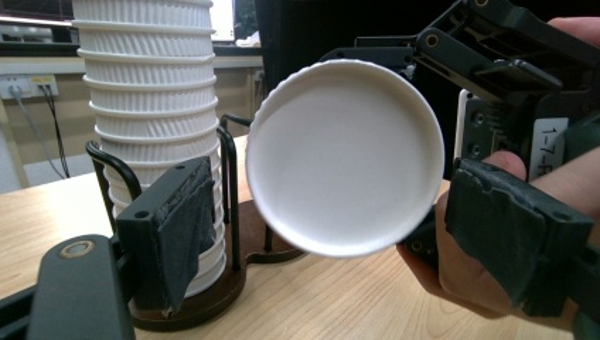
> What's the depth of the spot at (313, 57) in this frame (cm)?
156.6 cm
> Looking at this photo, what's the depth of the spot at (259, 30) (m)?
1.532 m
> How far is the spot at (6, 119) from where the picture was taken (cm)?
114.6 cm
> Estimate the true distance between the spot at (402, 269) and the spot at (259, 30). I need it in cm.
150.3 cm
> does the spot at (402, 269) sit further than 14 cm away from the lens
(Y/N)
Y
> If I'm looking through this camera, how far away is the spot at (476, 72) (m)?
0.146 m
